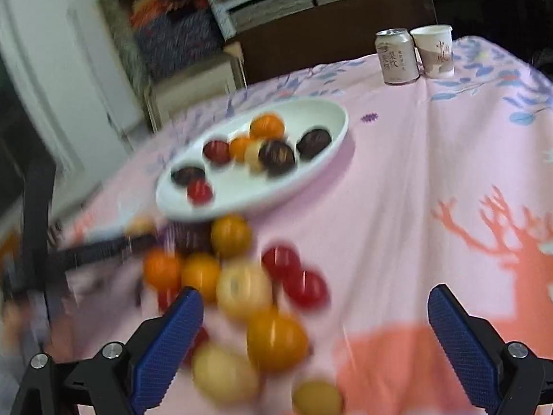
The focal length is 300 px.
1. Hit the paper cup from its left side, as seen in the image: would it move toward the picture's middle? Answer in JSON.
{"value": "no"}
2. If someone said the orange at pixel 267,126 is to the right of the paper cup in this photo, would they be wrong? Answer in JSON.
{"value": "yes"}
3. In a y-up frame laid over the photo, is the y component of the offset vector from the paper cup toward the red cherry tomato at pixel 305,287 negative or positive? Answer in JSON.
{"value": "negative"}
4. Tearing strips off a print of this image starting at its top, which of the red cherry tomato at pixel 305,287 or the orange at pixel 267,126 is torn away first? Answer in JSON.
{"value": "the orange"}
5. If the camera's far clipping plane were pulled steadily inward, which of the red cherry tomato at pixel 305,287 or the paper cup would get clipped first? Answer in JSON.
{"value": "the paper cup"}
